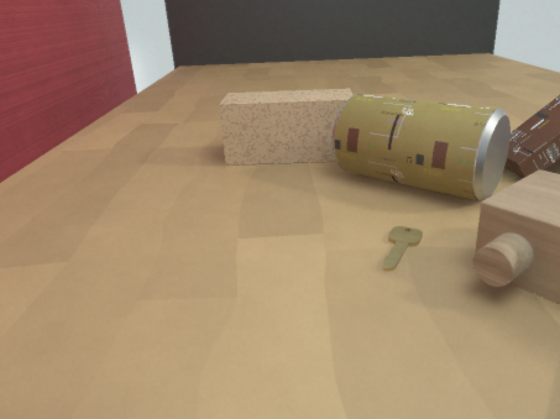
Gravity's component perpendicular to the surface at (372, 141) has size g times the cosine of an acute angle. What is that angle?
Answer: 78°
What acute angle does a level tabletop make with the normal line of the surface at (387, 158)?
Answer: 8°
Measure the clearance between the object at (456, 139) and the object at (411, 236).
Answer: 0.051m
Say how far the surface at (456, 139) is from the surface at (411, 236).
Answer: 0.078m
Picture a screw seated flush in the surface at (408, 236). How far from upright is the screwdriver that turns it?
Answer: 1°
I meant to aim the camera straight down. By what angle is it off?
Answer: 65°
